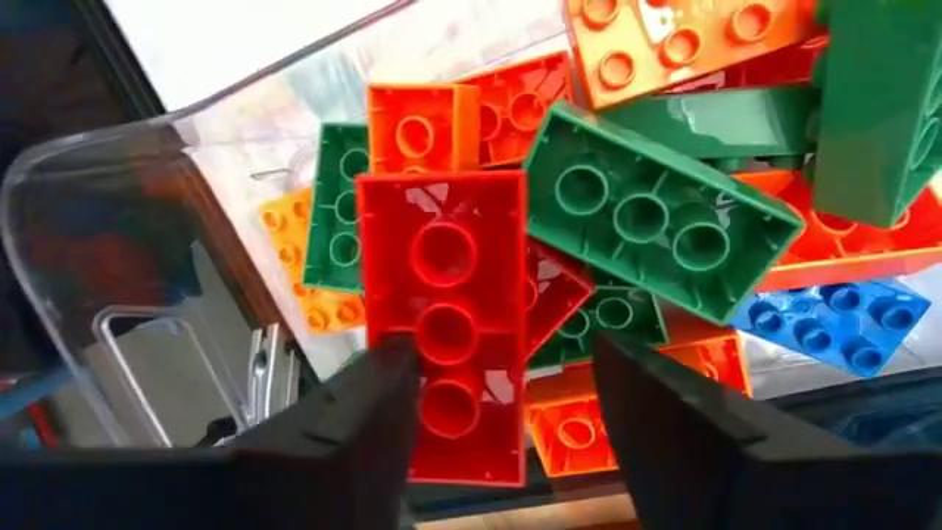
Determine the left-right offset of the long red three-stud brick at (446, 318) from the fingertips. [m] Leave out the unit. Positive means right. -0.015
